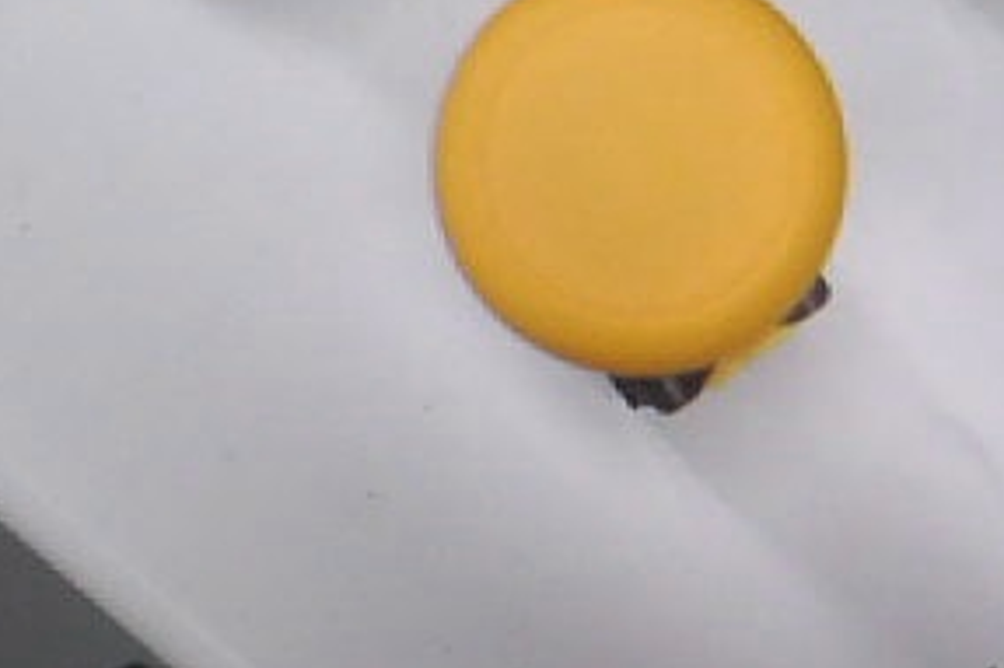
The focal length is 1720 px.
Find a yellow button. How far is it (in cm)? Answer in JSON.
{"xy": [638, 148], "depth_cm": 15.5}
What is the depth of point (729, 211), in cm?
15.5
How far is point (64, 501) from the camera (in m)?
0.224
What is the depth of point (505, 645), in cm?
22.7
